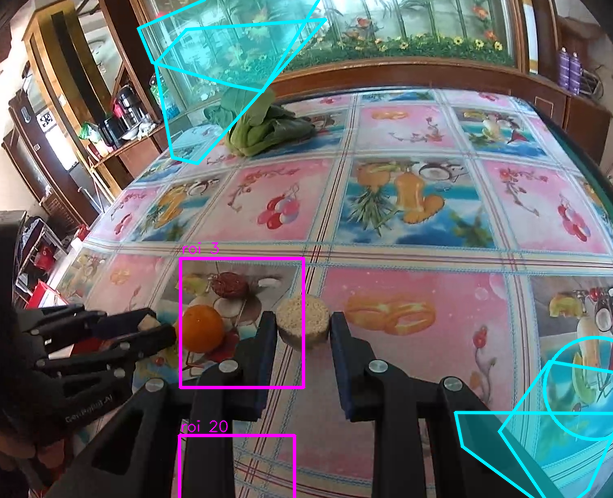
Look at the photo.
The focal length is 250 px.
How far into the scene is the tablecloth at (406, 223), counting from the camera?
0.178 m, roughly.

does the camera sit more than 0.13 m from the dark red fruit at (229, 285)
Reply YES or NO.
YES

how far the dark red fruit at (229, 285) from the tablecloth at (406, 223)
The distance is about 0.136 m.

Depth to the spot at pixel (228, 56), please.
Roughly 0.925 m.

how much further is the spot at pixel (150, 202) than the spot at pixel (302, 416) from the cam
Roughly 0.228 m farther from the camera.

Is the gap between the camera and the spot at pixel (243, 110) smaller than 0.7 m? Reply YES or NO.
YES

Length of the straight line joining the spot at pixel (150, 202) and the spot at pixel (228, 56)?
Somewhere around 1.066 m.

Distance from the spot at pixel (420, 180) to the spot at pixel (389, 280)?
About 0.112 m apart.

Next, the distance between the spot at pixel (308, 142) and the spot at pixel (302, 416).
Looks like 0.301 m.

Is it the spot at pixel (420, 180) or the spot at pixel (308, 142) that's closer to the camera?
The spot at pixel (420, 180) is closest.

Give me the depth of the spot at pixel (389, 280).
It's roughly 0.151 m from the lens.

